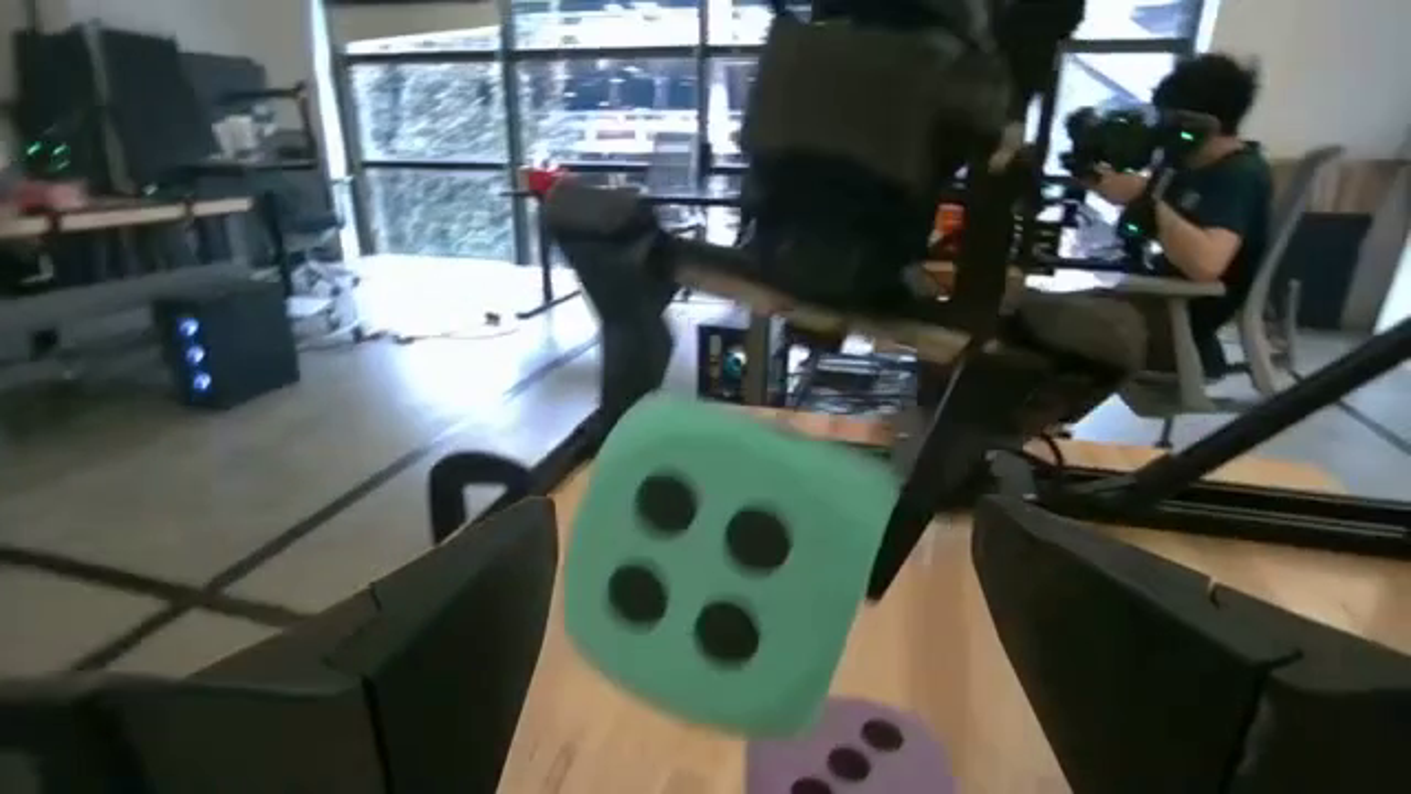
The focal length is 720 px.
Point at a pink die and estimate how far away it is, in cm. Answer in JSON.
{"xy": [869, 750], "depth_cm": 27.8}
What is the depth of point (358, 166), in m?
5.277
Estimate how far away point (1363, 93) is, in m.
3.711
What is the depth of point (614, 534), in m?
0.188
